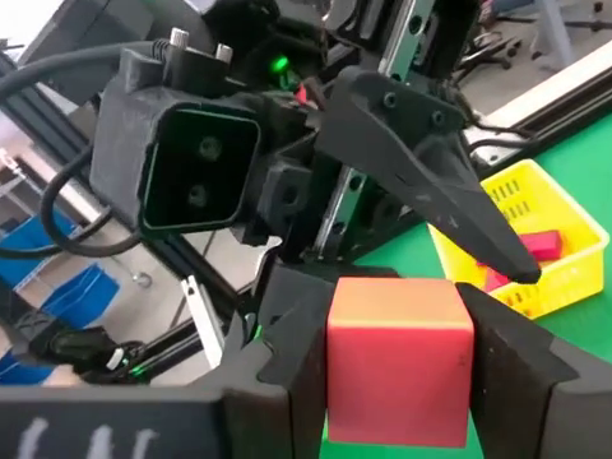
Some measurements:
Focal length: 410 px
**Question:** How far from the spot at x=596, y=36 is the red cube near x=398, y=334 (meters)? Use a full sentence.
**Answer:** Measured point to point, the red cube near x=398, y=334 and the spot at x=596, y=36 are 2.958 meters apart.

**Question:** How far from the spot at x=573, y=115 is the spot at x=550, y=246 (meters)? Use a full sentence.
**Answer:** Measured point to point, the spot at x=550, y=246 and the spot at x=573, y=115 are 0.206 meters apart.

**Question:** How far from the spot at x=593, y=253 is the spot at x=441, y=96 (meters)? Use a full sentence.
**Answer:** Measured point to point, the spot at x=441, y=96 and the spot at x=593, y=253 are 0.181 meters apart.

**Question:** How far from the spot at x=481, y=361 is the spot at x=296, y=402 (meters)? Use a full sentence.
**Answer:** Measured point to point, the spot at x=296, y=402 and the spot at x=481, y=361 are 0.038 meters apart.

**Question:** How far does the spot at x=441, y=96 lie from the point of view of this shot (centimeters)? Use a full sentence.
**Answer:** The spot at x=441, y=96 has a depth from the camera of 16.8 centimeters.

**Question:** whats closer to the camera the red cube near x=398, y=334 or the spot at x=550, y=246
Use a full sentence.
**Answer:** Comparing how far the red cube near x=398, y=334 and the spot at x=550, y=246 are from the camera, the nearer is the red cube near x=398, y=334.

